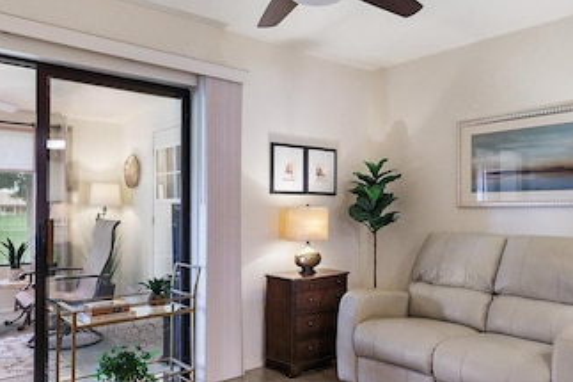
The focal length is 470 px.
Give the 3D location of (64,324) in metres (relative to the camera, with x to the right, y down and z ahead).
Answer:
(-1.45, 0.88, 3.14)

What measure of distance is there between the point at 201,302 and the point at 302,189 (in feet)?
4.18

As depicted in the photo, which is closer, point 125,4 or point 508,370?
point 508,370

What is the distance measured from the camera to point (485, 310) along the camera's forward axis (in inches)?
121

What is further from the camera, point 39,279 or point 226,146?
point 226,146

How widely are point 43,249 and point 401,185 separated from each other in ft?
9.77

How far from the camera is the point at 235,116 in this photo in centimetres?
363

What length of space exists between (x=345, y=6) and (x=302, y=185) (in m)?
1.50

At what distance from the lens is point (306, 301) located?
3.56 meters

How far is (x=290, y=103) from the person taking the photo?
13.2ft

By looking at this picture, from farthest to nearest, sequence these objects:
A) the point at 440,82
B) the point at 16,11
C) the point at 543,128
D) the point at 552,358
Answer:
the point at 440,82
the point at 543,128
the point at 16,11
the point at 552,358

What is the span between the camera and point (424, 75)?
4224 mm

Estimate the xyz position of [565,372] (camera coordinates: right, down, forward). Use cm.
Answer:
(133, 86, 214)

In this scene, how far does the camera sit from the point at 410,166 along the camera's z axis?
4.31 meters

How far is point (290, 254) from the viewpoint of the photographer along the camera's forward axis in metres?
4.00

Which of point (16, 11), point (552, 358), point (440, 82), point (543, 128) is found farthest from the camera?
point (440, 82)

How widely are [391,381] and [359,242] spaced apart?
1.71m

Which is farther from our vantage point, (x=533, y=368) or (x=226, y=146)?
(x=226, y=146)

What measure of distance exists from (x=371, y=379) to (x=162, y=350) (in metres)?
1.57

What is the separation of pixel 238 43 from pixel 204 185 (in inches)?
45.1

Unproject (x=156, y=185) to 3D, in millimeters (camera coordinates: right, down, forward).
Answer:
(-963, -33, 3602)

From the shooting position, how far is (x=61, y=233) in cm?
314

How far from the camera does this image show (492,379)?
7.80 feet
